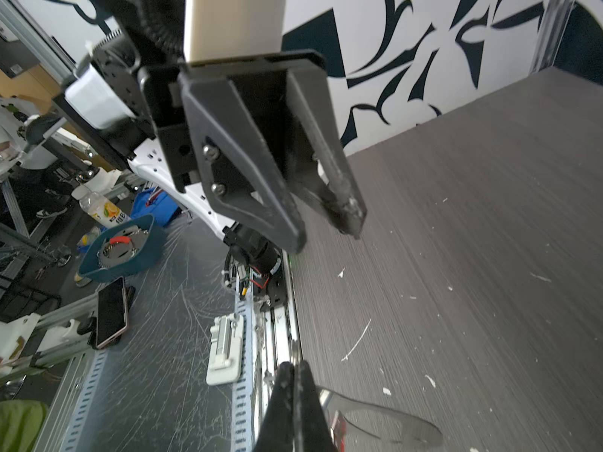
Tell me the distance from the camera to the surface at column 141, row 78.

About 11.5 centimeters.

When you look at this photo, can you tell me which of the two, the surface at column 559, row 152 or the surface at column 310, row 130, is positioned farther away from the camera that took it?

The surface at column 559, row 152.

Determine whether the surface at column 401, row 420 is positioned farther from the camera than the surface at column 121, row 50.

Yes.

